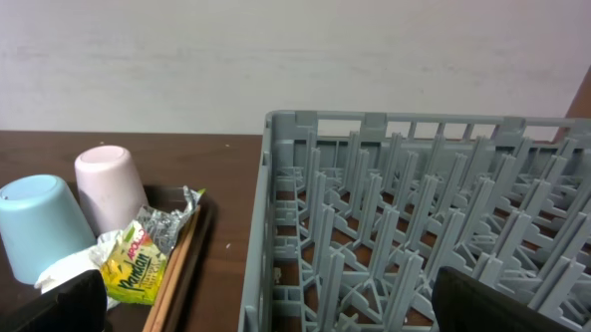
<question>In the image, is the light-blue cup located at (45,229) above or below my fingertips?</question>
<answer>The light-blue cup located at (45,229) appears above the fingertips in the image.</answer>
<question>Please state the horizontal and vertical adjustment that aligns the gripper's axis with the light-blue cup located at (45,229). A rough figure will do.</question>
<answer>Go 20 cm to the left and 9 cm down.</answer>
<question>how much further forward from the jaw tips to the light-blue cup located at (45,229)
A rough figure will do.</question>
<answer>16 cm along the approach axis.</answer>
